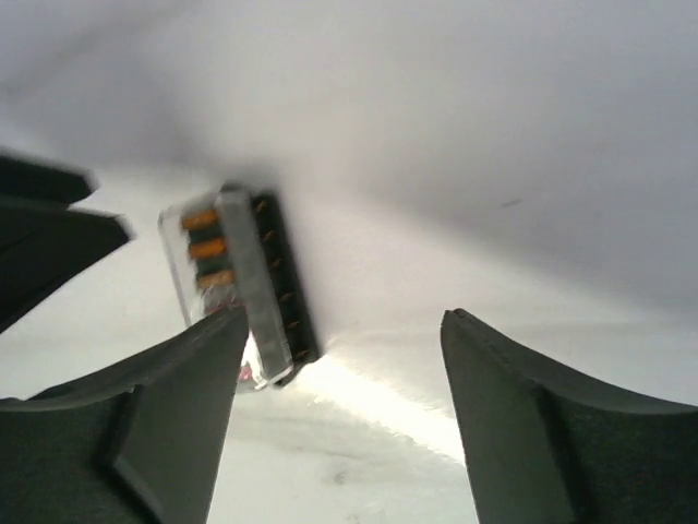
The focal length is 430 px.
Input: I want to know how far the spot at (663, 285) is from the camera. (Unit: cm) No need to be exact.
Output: The spot at (663, 285) sits about 17 cm away.
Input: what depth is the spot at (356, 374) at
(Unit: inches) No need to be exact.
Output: Approximately 9 in.
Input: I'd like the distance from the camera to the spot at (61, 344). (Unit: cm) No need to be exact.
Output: Its depth is about 31 cm.
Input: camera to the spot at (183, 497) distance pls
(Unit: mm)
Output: Approximately 95 mm.
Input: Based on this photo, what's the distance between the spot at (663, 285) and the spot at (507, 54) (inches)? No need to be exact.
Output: Close to 4 in.
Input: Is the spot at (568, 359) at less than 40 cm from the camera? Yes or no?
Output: yes
